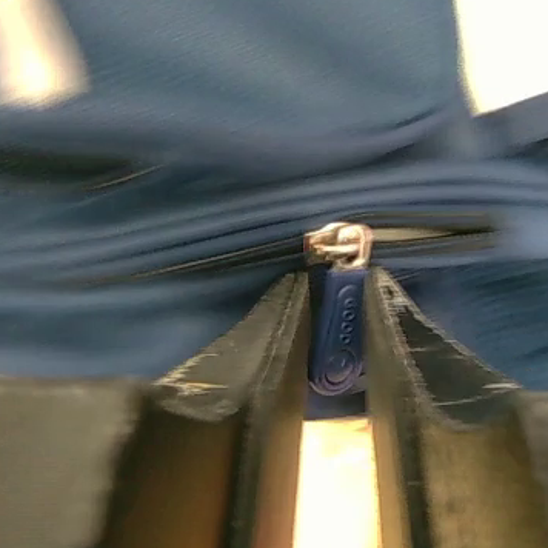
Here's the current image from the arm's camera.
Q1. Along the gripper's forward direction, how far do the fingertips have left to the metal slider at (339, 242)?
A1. about 5 millimeters

